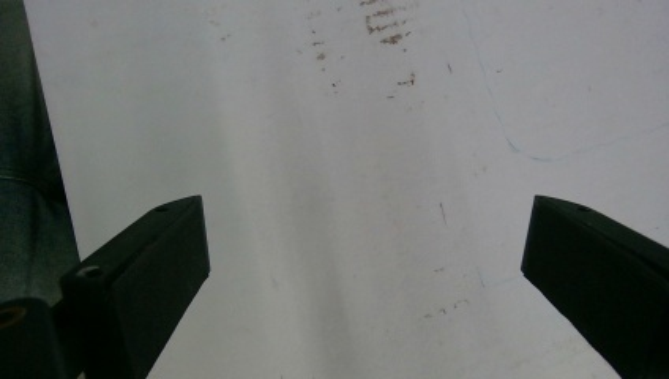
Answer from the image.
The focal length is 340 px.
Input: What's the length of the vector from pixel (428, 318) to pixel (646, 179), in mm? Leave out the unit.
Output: 200
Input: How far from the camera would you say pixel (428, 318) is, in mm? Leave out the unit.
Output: 232
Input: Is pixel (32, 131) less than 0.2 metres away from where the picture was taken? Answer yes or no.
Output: no
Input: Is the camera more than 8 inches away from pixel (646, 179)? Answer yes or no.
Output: yes
